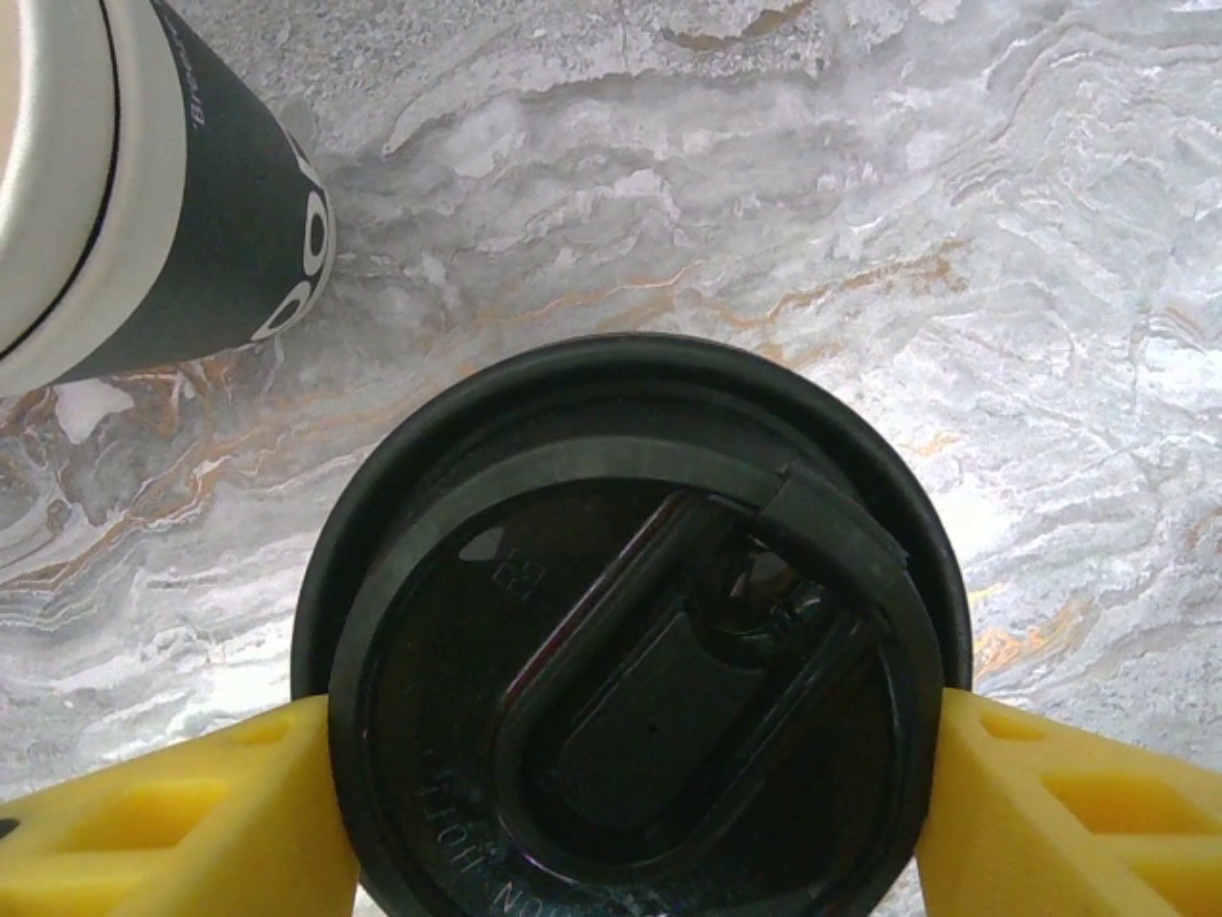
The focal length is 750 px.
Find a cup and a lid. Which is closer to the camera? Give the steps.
Cup: at (167, 224), depth ≈ 10.9 cm
Lid: at (638, 677), depth ≈ 8.0 cm
Comparison: 8.0 < 10.9
Answer: lid
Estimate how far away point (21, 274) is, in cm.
8.6
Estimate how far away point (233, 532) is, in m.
0.214
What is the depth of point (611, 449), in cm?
7.6
